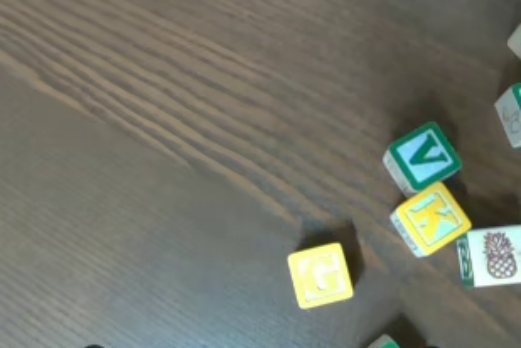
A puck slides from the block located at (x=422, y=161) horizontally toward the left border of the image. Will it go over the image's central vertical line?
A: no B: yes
B

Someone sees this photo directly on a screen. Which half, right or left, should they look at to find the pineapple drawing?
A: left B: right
B

